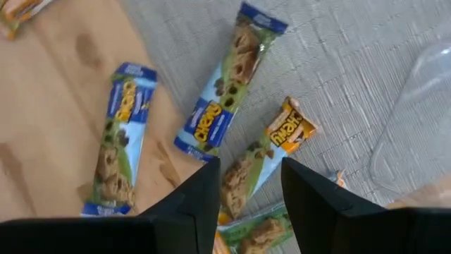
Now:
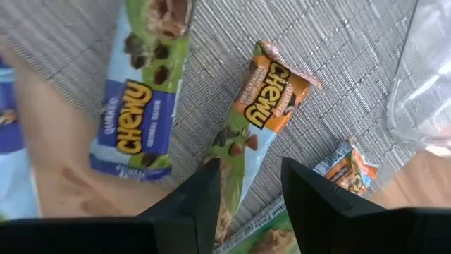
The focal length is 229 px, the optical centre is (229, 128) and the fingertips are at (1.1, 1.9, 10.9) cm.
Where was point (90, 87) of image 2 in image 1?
[188, 101]
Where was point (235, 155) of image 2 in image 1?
[258, 158]
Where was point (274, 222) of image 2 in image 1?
[273, 214]
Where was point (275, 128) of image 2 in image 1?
[287, 149]
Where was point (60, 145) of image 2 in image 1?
[161, 128]
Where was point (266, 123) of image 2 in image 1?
[281, 144]
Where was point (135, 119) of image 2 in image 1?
[208, 122]
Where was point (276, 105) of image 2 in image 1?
[290, 135]
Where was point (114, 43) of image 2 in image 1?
[209, 81]
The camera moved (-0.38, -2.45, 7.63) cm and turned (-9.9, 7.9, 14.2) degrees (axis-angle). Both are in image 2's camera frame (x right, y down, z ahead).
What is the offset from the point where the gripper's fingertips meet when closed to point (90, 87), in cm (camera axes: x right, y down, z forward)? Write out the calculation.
Same point in image 1: (188, 101)
Lens distortion: small
Corrected for the turn = (188, 101) rotated by (9.9, -7.9, -14.2) degrees = (142, 74)
Shift in x = 142 - 90 = 52 px
Pixels from centre = 142 - 229 = -87 px
Depth = (focal length · move right - pixels from centre · move ahead) / shift = (229 · (-0.38) - (-87) · 7.63) / 52 = (-87.02 - (-663.81)) / 52 = 576.79 / 52 = 11.1 cm
Right of the camera = (x - centre x) · depth / focal length = (90 - 229) · 11.1 / 229 = -6.7 cm
Down from the camera = (y - centre y) · depth / focal length = (87 - 128) · 11.1 / 229 = -2.0 cm
From the fingertips = (right, down, depth) - fingertips = (-6.7, -2.0, 11.1) - (1.1, 1.9, 10.9) = (-7.8, -3.9, 0.2) cm
Between the fingers? no
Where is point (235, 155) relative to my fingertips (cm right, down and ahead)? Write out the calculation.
Same point in image 1: (258, 158)
Lens distortion: small
Corrected for the turn = (258, 158) rotated by (9.9, -7.9, -14.2) degrees = (228, 114)
Shift in y = 114 - 155 = -41 px
Pixels from centre = 114 - 128 = -14 px
Depth = (focal length · move down - pixels from centre · move ahead) / shift = (229 · (-2.45) - (-14) · 7.63) / (-41) = (-561.05 - (-106.82)) / (-41) = -454.23 / (-41) = 11.1 cm
Right of the camera = (x - centre x) · depth / focal length = (235 - 229) · 11.1 / 229 = 0.3 cm
Down from the camera = (y - centre y) · depth / focal length = (155 - 128) · 11.1 / 229 = 1.3 cm
From the fingertips = (right, down, depth) - fingertips = (0.3, 1.3, 11.1) - (1.1, 1.9, 10.9) = (-0.8, -0.6, 0.2) cm
Between the fingers? yes
